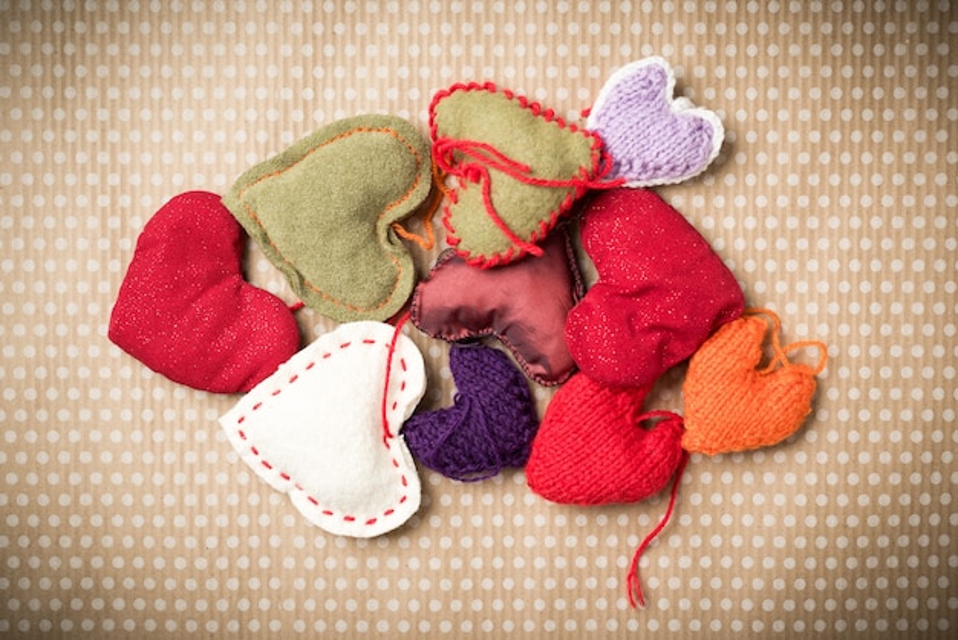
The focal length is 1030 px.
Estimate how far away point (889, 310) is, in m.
0.489
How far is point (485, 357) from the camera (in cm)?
46.9
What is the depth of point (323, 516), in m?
0.473
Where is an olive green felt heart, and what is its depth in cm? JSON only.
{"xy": [340, 213], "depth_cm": 45.9}
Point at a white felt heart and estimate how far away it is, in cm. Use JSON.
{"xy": [337, 429], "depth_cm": 46.5}
